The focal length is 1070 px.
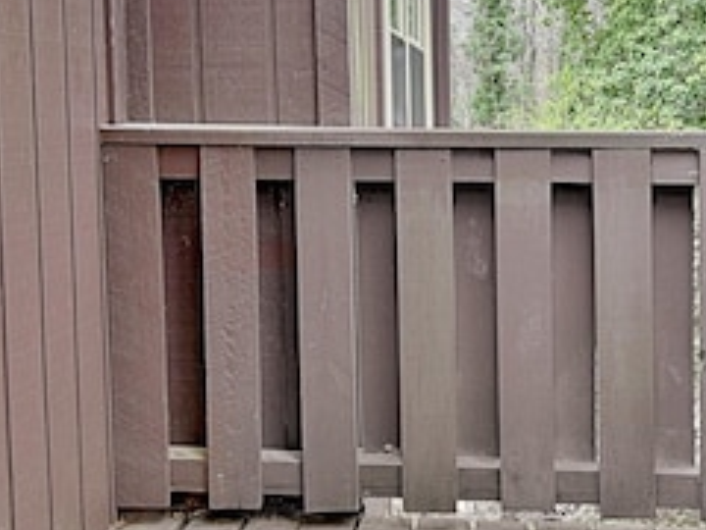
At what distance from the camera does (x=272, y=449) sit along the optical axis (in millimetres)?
2716

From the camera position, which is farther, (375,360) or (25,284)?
(375,360)

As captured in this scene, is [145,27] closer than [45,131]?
No

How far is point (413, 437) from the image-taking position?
2591 millimetres

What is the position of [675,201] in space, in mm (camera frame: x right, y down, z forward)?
(754, -148, 2450)

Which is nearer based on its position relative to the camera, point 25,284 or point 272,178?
point 25,284

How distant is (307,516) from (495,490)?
1.52 ft

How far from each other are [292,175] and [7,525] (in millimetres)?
973

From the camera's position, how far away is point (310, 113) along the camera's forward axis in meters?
2.93

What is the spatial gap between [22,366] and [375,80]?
6.89ft

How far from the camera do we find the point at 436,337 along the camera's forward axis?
2553 mm

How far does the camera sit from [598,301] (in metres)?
2.46

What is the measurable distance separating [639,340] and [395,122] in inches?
113

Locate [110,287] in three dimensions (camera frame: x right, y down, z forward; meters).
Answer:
(-0.57, 0.05, 2.60)

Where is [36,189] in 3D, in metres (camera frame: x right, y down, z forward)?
(-0.64, -0.16, 2.22)

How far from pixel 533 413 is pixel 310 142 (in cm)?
83

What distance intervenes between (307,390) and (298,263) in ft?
1.00

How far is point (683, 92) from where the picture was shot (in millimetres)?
11791

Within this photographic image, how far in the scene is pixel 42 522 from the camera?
2259mm

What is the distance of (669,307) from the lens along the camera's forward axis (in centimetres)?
249

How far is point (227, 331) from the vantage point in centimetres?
262
